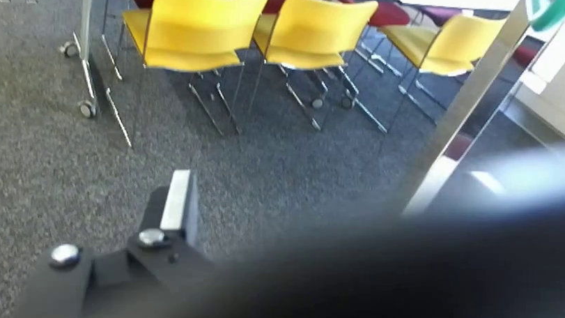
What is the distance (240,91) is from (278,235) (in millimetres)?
1024

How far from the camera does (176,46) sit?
5.811 ft

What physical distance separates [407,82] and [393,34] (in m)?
0.769

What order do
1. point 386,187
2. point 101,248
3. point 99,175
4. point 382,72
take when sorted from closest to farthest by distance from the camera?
point 101,248 < point 99,175 < point 386,187 < point 382,72

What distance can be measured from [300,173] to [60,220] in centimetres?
110.9

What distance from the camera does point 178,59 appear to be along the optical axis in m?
1.852

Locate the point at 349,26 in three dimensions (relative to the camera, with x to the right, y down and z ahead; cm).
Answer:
(28.3, -57.0, 206.3)

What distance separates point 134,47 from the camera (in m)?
2.658

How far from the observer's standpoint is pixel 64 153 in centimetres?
191.6

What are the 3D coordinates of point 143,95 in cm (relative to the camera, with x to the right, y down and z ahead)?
(-71.7, -32.6, 238.4)

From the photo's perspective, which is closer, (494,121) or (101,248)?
(101,248)

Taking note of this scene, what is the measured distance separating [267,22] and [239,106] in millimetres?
549

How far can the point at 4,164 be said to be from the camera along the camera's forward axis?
177.0 cm

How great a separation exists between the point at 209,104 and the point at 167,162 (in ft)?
1.730

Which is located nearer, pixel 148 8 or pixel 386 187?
pixel 148 8

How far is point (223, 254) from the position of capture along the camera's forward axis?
5.937 feet

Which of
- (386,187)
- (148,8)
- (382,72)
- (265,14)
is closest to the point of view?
(148,8)

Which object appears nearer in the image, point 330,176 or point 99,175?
point 99,175

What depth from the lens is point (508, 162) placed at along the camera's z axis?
3077 millimetres

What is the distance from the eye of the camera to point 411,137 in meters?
2.919

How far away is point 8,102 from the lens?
6.619ft

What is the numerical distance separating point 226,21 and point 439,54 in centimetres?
129.0

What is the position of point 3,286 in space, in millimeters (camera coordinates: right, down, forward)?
(-875, 400, 1433)
